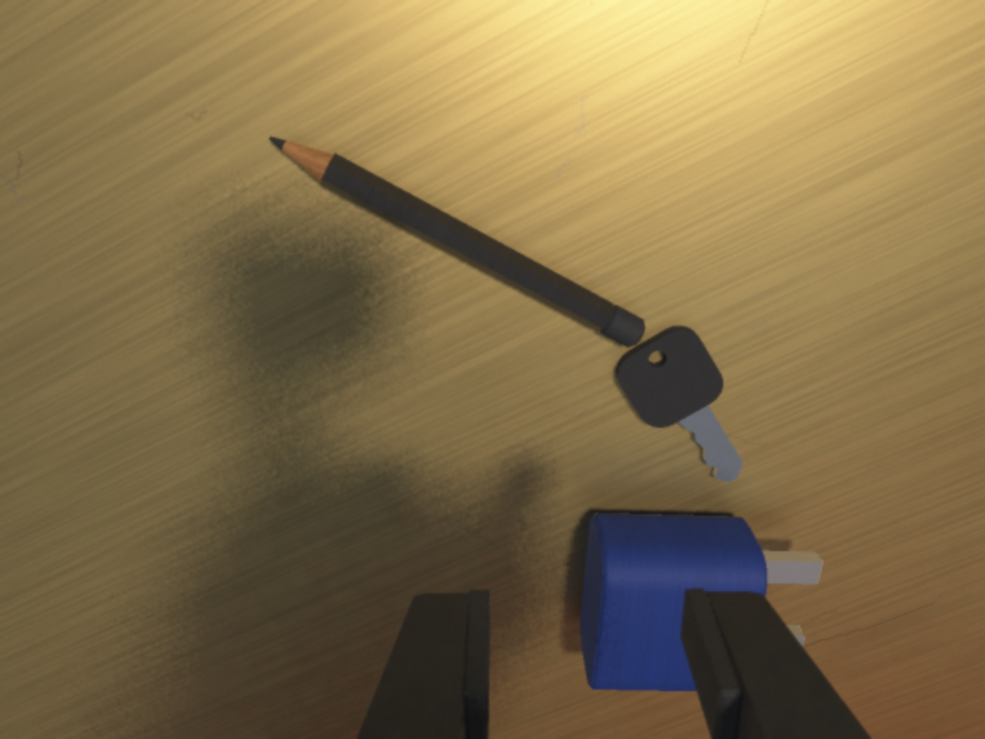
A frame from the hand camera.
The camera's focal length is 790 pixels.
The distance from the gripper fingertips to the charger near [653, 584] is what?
About 8.3 centimeters.
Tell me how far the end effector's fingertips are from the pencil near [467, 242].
About 8.7 centimeters.
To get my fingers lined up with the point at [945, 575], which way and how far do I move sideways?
10.5 centimeters to the right.
